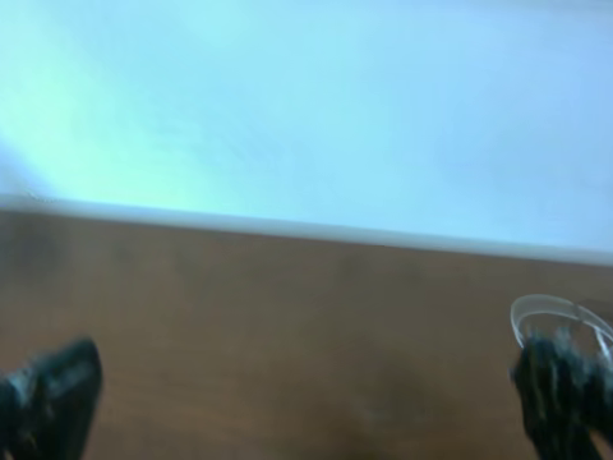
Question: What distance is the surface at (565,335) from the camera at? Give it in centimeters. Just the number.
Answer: 51.4

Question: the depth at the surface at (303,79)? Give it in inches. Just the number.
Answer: 21.8

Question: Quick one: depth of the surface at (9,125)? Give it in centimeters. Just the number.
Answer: 62.9

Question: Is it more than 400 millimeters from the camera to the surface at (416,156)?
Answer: yes

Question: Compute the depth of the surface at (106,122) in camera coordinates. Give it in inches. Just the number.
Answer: 24.1

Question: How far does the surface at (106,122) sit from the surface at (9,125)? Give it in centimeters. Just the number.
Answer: 16.3

